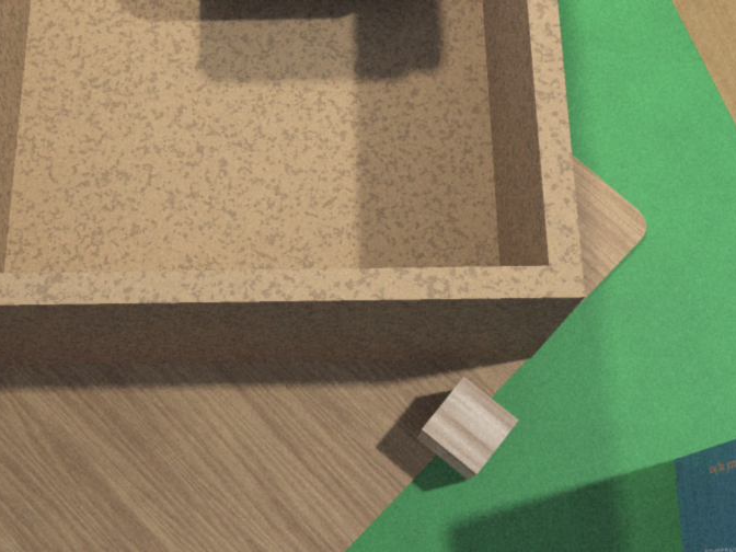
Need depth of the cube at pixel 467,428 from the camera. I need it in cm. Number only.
45.8
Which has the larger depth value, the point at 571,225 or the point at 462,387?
point at 462,387
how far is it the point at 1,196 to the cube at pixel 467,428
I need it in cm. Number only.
28.0
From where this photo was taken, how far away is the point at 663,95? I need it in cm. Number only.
55.5
